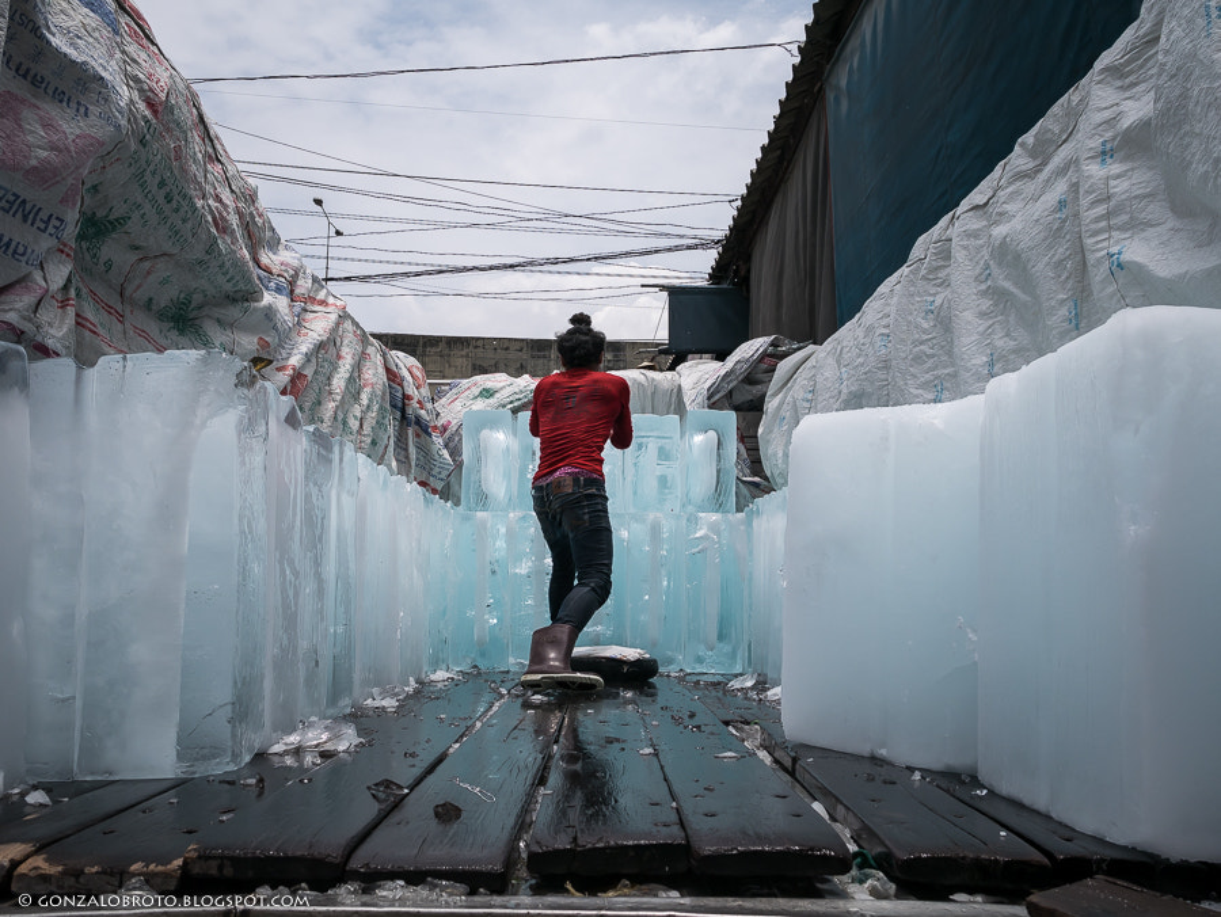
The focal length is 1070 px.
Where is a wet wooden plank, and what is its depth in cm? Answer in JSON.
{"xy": [339, 796], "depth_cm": 263.7}
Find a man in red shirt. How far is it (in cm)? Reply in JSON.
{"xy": [575, 497], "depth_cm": 457.1}
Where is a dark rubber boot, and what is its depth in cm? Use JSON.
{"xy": [556, 662], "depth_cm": 425.6}
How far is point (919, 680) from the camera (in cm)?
305.1
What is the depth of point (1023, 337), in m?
3.650
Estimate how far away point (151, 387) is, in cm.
293.6
